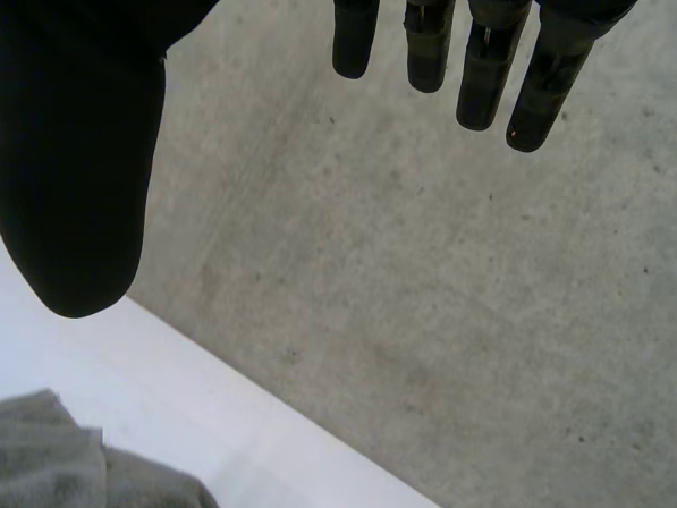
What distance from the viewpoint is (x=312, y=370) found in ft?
2.365

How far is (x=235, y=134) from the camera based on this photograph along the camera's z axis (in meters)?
0.712

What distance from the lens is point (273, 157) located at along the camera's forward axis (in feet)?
2.310

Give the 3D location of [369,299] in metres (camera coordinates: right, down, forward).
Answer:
(0.048, 0.071, 0.696)

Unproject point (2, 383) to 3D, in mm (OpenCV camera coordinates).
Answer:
(-354, 137, 470)

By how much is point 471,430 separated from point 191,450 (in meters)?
0.410

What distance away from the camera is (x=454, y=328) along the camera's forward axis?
2.226ft

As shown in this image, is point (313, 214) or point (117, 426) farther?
point (313, 214)

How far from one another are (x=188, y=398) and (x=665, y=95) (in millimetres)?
772

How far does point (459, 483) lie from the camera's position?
0.696 metres

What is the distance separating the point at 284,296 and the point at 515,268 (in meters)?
0.356

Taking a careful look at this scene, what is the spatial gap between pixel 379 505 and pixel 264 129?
582mm

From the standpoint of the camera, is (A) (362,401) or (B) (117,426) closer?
(B) (117,426)

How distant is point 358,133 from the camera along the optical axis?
67.9 centimetres

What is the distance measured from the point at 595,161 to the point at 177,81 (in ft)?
2.137

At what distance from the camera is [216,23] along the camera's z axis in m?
0.702

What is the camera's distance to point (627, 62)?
0.605 meters

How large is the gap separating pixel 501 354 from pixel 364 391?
218 mm

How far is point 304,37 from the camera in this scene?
2.231 ft

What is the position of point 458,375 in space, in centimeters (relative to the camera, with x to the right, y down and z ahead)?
(18.3, 18.6, 68.3)
